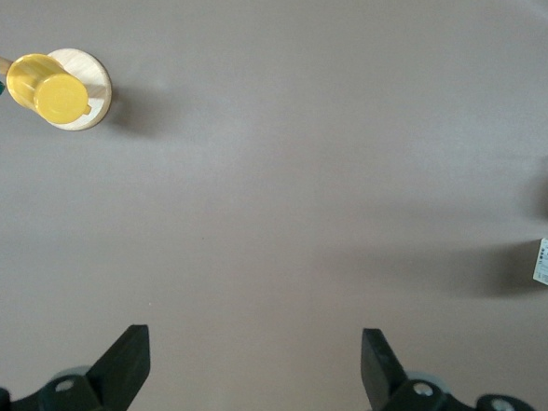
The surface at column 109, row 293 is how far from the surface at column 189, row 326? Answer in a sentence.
As the crow flies, the surface at column 189, row 326 to the surface at column 109, row 293 is 6.1 inches.

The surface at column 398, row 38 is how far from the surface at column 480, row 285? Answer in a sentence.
As the crow flies, the surface at column 480, row 285 to the surface at column 398, row 38 is 16.9 inches.

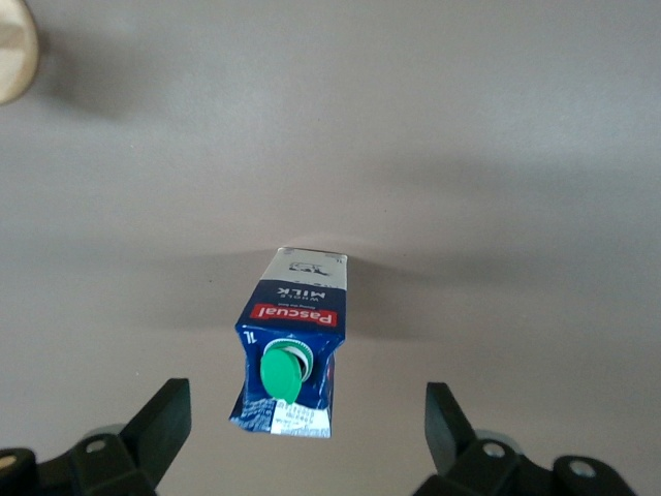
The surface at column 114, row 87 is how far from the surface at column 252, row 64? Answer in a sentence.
As the crow flies, the surface at column 252, row 64 to the surface at column 114, row 87 is 5.6 inches.

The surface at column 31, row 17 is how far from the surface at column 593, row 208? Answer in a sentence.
As the crow flies, the surface at column 593, row 208 to the surface at column 31, row 17 is 23.1 inches.

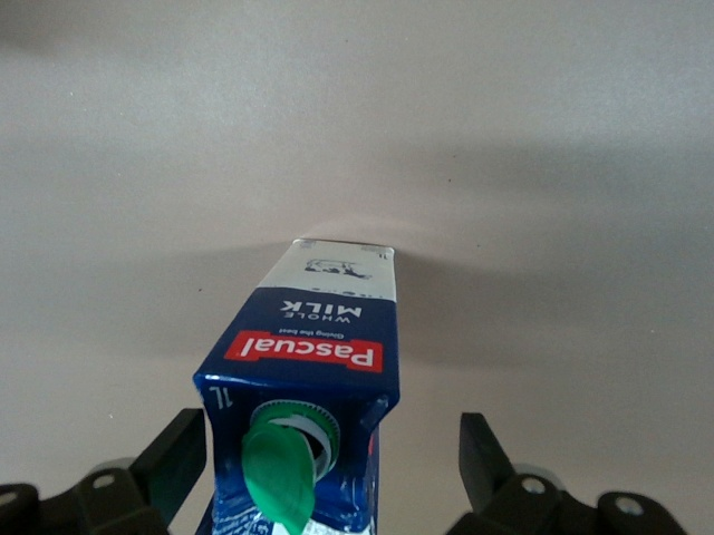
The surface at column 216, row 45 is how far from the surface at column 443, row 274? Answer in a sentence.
As the crow flies, the surface at column 443, row 274 to the surface at column 216, row 45 is 8.8 inches.

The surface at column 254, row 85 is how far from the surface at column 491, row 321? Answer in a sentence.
As the crow flies, the surface at column 491, row 321 to the surface at column 254, row 85 is 9.6 inches.

